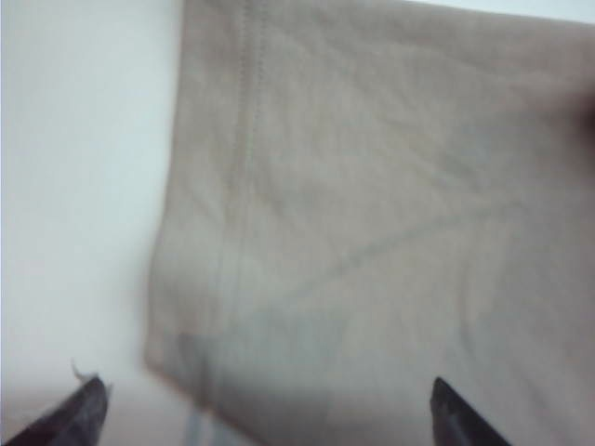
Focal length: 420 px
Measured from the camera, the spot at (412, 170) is 15 centimeters away.
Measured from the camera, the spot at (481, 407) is 15 centimeters away.
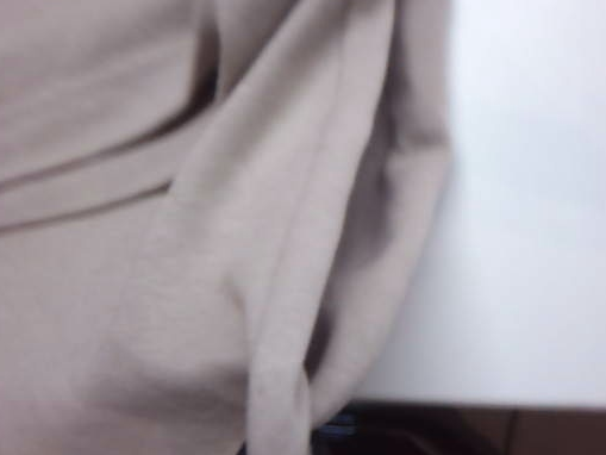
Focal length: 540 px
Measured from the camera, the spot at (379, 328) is 13 centimeters away.
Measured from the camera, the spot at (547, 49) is 13 centimeters away.
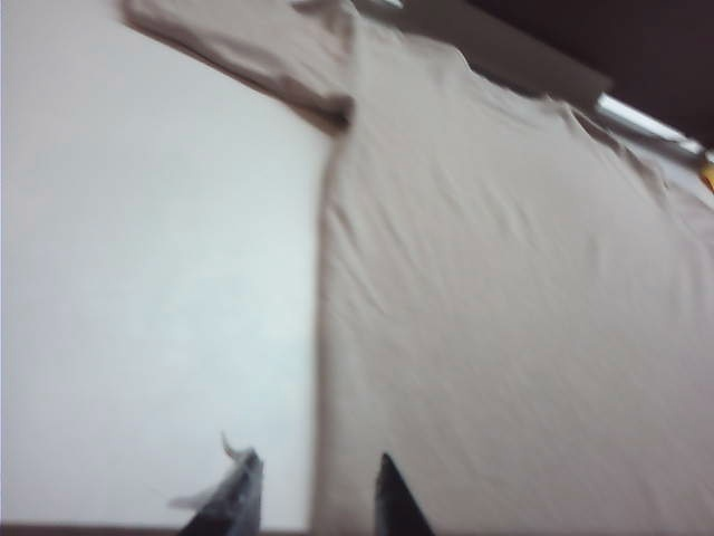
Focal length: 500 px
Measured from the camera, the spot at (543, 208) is 47 centimeters away.
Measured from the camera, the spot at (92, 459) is 18 centimeters away.
